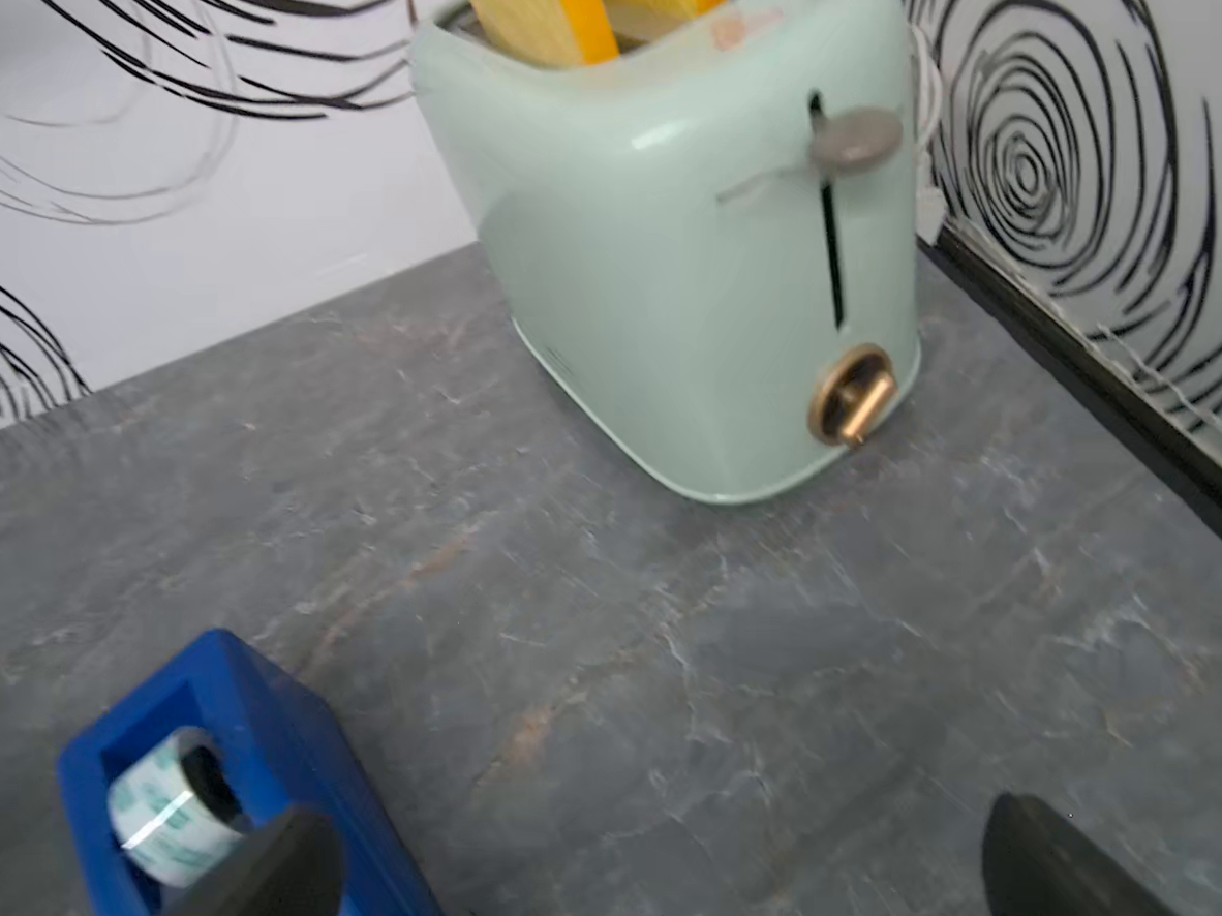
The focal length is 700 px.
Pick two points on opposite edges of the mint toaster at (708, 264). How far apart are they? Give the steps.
Physical span ≈ 15.4 cm
Opposite edges: (658, 40), (762, 499)
Apparent span = √((762 − 658)² + (499 − 40)²) = 471 px
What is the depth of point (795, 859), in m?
0.210
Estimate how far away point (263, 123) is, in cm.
47.4
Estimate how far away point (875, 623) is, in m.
0.251
